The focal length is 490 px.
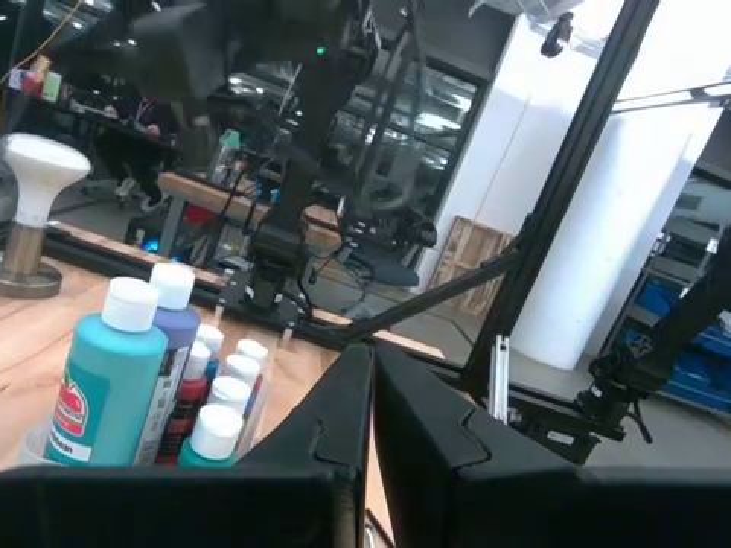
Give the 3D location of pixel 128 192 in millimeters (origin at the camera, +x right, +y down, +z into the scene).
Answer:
(-1750, -603, 3521)

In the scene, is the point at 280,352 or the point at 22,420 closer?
the point at 22,420

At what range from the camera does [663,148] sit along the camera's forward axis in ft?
11.60

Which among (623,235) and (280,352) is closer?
(280,352)

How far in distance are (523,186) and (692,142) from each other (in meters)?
1.22

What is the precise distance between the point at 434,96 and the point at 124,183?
265.5cm

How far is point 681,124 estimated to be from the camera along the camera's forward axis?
11.528ft

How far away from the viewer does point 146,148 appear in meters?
3.48

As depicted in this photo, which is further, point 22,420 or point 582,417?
point 582,417

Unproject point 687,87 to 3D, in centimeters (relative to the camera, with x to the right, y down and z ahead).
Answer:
(207.6, -120.7, 331.6)

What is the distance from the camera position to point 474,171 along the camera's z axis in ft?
14.36

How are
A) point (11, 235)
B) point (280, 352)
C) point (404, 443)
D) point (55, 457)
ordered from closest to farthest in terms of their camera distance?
point (404, 443) < point (55, 457) < point (11, 235) < point (280, 352)

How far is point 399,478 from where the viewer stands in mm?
81

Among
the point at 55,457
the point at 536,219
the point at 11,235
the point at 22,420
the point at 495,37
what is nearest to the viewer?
the point at 55,457

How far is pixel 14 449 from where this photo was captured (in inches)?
13.08

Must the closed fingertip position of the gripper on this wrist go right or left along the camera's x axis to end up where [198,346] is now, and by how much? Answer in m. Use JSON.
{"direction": "left", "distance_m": 0.129}

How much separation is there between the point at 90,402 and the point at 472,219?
170.80 inches

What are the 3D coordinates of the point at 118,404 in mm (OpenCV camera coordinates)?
(-138, 72, 263)

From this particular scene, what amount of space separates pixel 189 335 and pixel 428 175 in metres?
4.30

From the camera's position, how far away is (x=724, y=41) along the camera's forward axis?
314.5 centimetres

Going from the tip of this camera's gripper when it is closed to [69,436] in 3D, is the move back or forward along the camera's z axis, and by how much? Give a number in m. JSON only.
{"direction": "forward", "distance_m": 0.149}

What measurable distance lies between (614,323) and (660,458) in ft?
3.33

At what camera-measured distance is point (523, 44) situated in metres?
4.15

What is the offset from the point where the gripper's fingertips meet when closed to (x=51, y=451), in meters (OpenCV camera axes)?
(-0.180, 0.080, 0.154)

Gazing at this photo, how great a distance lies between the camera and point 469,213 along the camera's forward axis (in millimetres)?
4444

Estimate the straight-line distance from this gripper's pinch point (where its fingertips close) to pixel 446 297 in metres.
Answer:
0.65

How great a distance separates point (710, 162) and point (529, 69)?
1599mm
